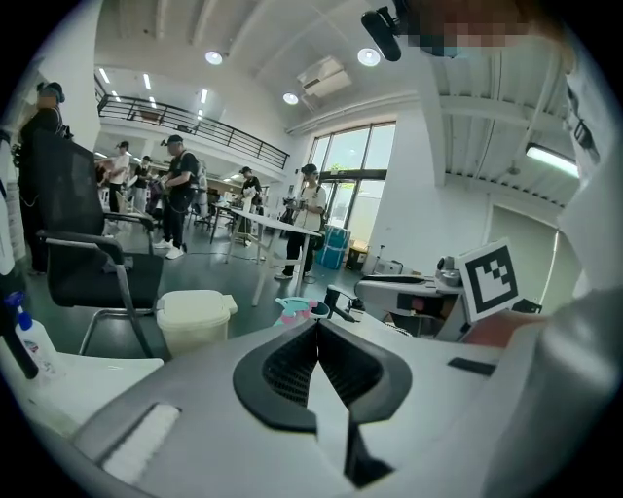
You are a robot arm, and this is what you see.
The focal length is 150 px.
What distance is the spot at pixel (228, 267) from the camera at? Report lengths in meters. 1.739 m.
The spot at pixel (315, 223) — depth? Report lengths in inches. 76.6 in.
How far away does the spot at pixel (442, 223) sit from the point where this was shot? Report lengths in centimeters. 234.9 cm.
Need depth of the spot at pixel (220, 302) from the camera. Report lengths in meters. 0.542 m.
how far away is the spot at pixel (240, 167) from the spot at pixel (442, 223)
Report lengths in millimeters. 6408 mm.
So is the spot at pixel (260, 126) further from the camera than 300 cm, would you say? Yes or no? Yes.
